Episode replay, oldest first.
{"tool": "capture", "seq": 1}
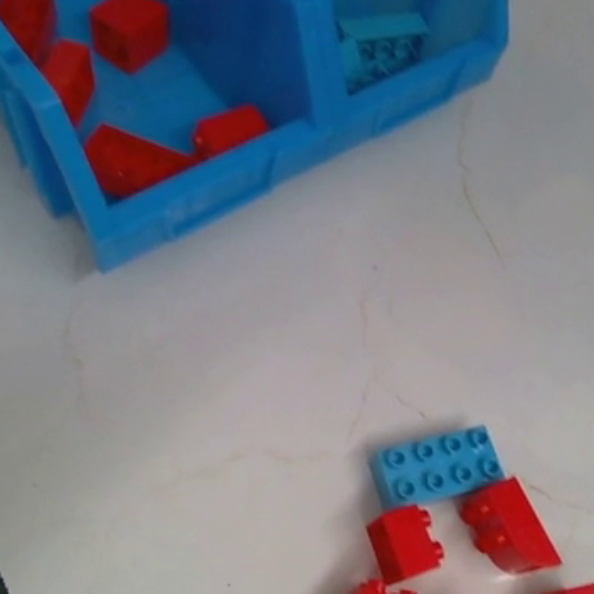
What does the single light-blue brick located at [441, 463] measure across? 32 mm
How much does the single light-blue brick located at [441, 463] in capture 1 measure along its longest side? 66 mm
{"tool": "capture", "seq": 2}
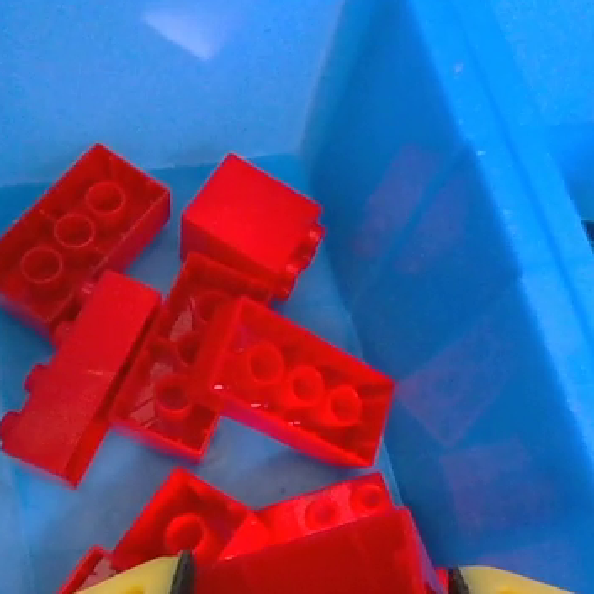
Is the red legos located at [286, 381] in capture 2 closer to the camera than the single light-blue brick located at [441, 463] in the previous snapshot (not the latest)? yes
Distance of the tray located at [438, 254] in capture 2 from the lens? 182 mm
